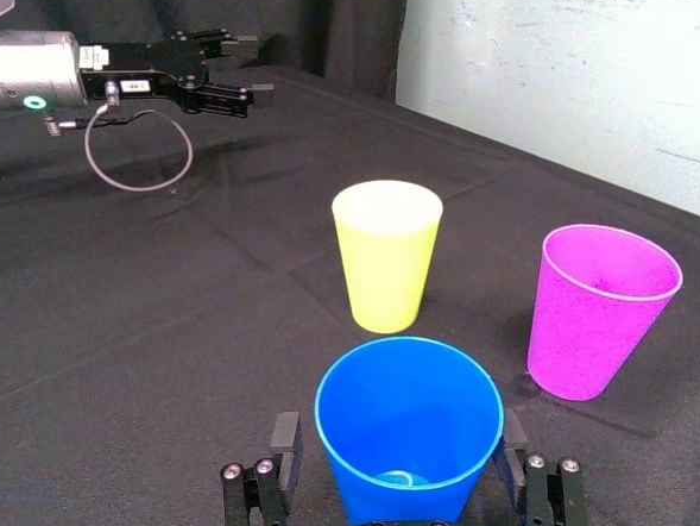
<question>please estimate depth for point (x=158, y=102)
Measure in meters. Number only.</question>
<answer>0.701</answer>
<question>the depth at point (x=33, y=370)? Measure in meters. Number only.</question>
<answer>0.286</answer>
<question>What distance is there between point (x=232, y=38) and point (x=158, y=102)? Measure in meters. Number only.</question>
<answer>0.309</answer>
